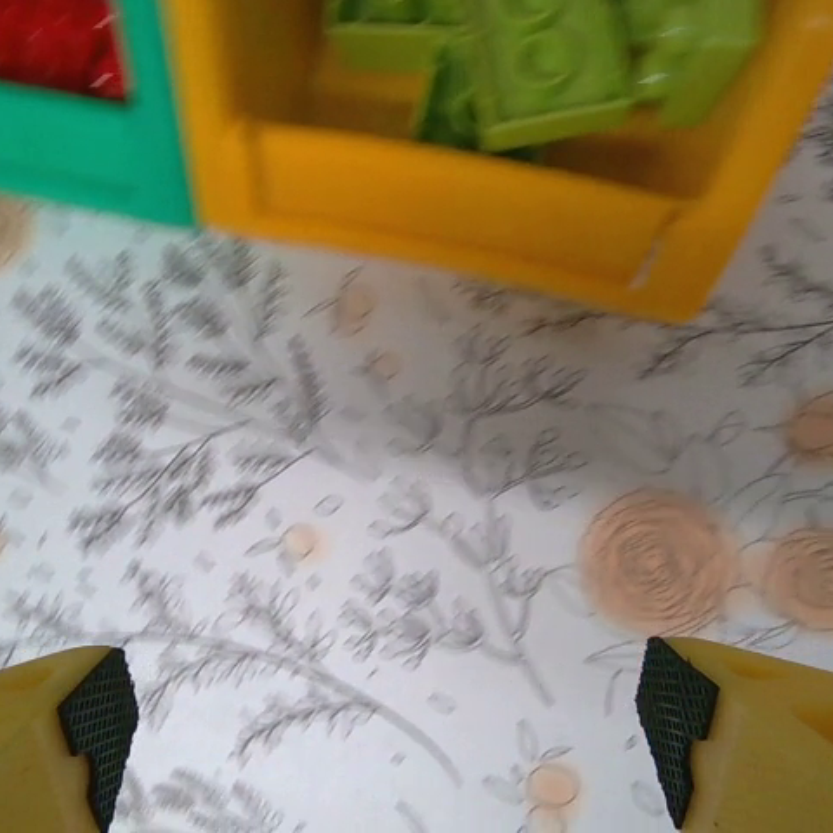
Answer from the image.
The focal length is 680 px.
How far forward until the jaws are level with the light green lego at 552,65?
Approximately 9.7 cm.
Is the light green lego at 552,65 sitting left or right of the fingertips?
Easy: right.
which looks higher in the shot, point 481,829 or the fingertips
In the shot, the fingertips appear higher than point 481,829.
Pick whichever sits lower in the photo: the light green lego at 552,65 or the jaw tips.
The jaw tips are lower in the photo.
